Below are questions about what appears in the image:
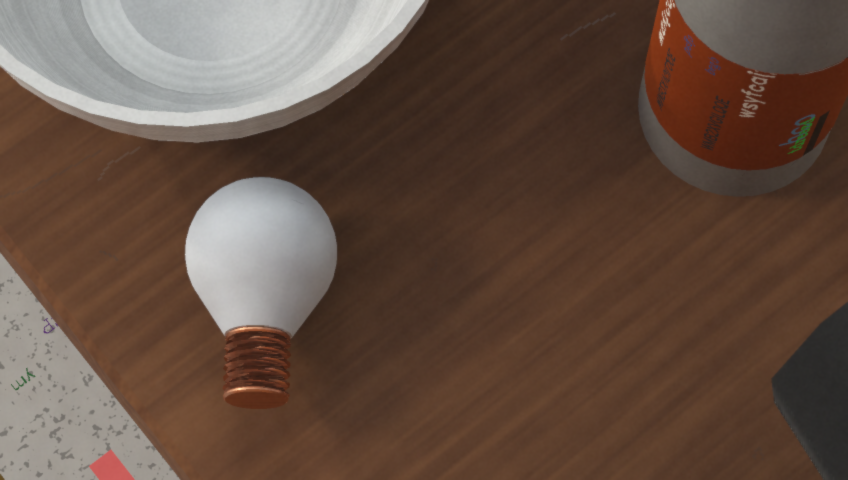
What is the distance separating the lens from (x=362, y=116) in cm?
44.9

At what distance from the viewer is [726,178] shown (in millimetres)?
433

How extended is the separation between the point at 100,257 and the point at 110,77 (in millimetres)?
41

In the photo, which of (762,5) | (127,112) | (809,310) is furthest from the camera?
(809,310)

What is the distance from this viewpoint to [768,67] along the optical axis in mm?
382

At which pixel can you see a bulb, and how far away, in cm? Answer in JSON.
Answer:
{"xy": [260, 278], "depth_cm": 40.4}

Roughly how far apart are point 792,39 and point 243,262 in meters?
0.118

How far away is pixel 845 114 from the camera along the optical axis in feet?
1.472

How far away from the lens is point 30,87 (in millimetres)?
405

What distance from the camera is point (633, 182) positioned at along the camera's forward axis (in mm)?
443

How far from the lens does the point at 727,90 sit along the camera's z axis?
1.298ft

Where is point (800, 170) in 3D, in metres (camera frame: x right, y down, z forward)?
(0.083, -0.015, 0.438)

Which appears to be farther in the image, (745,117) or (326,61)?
(326,61)

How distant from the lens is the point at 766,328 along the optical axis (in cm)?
43.0

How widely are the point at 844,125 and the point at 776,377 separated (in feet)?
0.758

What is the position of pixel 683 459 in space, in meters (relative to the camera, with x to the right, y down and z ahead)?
(0.055, 0.046, 0.419)

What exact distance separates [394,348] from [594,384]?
0.143 feet

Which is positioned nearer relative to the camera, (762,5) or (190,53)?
(762,5)
